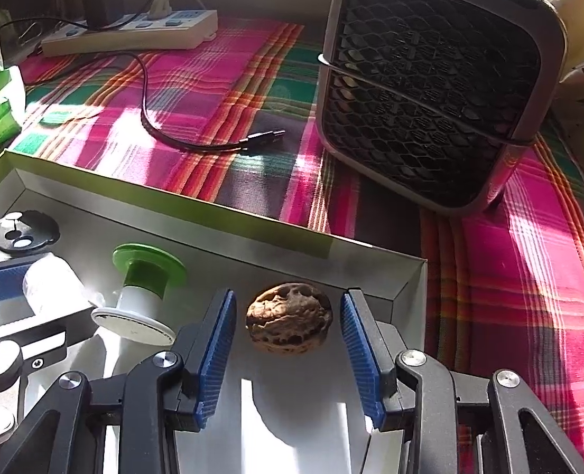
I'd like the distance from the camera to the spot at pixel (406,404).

~2.7in

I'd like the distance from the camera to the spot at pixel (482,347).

~5.2in

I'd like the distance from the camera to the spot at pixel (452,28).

~3.9in

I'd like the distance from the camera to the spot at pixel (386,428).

~2.7in

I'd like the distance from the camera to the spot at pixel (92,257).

~5.6in

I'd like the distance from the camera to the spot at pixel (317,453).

~4.0in

